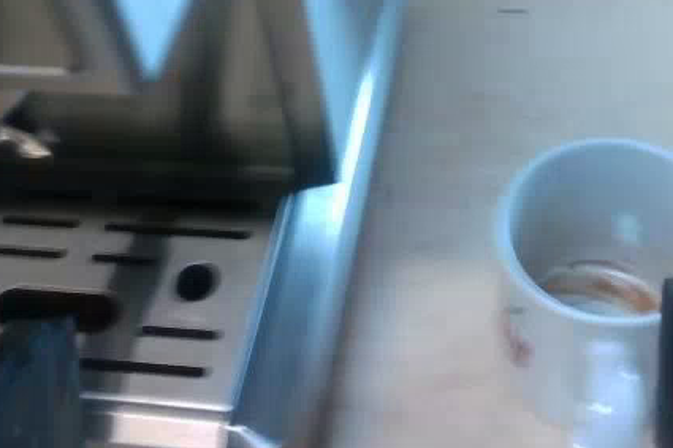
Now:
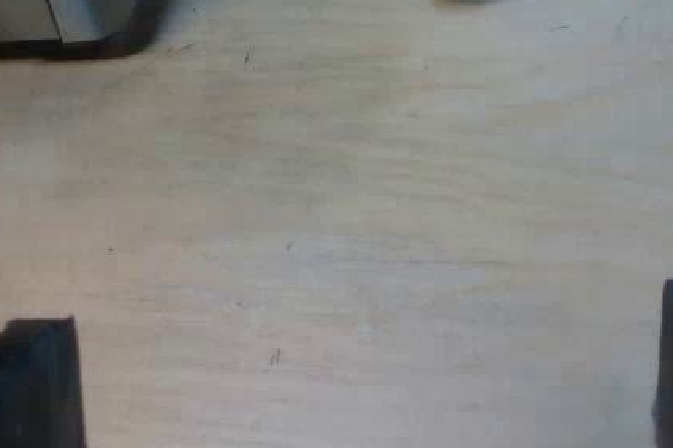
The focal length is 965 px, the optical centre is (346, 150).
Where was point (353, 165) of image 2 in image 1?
out of view
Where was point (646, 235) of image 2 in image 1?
out of view
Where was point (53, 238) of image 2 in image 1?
out of view
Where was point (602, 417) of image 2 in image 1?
out of view
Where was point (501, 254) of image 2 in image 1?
out of view
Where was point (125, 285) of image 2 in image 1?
out of view
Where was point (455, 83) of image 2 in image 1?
out of view
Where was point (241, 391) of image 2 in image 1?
out of view
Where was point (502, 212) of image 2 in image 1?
out of view
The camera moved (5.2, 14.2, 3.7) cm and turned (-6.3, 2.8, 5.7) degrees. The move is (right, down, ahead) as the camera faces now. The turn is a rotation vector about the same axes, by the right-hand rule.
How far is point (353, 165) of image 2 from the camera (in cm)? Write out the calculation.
In image 1: out of view, so can't triangulate
Depth by eye ≈ 32.7 cm
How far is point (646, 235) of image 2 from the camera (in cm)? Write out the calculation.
In image 1: out of view, so can't triangulate
Depth by eye ≈ 29.7 cm
